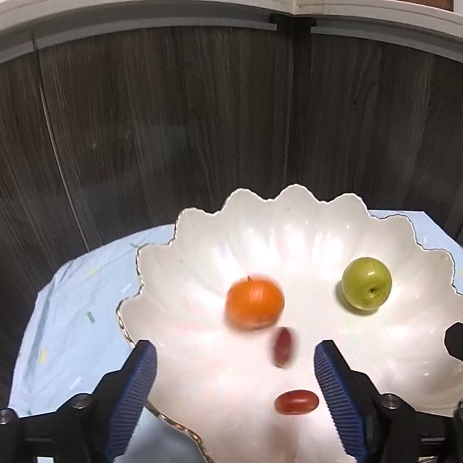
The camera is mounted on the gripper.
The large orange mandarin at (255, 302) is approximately 4.6 cm in width.
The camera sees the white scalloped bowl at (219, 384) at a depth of 20.5 cm.
